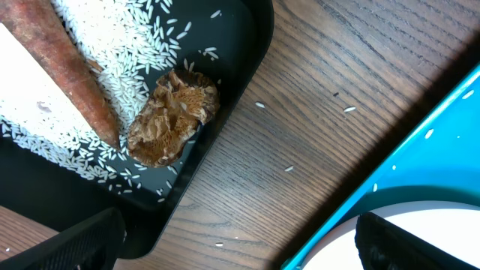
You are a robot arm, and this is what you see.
If we only count the gripper's forward direction, how far is the sausage near 28,18 from the fingertips in m?

0.070 metres.

Side offset from my fingertips to the teal tray near 429,171 in m?

Right 0.125 metres.

The teal tray near 429,171: how far in front of the fingers, along the direction the hand points in m?

0.062 metres.

If we only count the gripper's forward direction, how far is the black tray near 46,192 from the fingertips in m?

0.066 metres.

Does the black tray near 46,192 lie on the left-hand or right-hand side of the gripper?

Left.

